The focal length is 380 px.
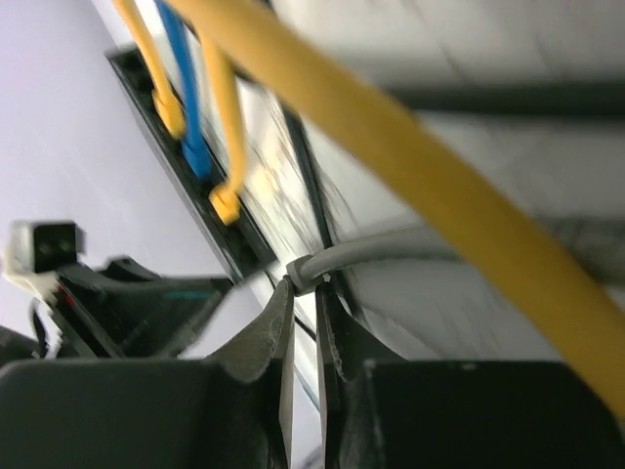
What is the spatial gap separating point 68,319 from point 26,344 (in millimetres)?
70

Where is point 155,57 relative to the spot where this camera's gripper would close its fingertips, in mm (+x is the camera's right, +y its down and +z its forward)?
(-66, -99, 18)

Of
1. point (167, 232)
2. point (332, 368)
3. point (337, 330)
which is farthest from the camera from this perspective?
point (167, 232)

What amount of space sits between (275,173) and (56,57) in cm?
47.4

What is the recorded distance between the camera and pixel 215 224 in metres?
0.22

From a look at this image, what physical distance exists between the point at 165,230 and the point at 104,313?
319 mm

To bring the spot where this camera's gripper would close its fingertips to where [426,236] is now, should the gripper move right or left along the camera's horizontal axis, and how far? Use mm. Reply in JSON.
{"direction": "right", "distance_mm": 24}

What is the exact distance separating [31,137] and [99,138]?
74 mm

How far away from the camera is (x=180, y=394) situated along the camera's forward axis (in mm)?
32

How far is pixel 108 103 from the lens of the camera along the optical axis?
0.49 m

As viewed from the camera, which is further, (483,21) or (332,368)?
(332,368)

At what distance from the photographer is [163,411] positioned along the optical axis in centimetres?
3.1

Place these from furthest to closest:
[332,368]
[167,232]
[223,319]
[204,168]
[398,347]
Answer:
[223,319] → [167,232] → [204,168] → [398,347] → [332,368]

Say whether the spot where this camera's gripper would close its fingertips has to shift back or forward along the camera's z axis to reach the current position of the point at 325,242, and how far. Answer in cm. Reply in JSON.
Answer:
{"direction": "back", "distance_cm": 2.5}

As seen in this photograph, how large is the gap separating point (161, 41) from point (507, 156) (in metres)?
0.18

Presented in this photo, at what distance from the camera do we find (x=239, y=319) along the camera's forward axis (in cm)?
67.6

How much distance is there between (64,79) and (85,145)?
80 mm

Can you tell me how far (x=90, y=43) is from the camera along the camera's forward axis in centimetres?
46.4

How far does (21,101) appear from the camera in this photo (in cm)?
45.4

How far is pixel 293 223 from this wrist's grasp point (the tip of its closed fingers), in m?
0.03

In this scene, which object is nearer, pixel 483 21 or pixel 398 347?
pixel 483 21

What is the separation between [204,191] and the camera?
22.0 cm

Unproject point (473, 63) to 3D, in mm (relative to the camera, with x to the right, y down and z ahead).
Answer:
(18, -19, 42)

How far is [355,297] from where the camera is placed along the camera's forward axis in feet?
0.43

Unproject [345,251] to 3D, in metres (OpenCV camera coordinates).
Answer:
(0.010, 0.005, 0.111)

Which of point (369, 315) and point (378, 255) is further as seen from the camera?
point (369, 315)

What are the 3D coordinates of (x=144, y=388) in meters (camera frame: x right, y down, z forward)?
(-0.014, 0.013, 0.032)
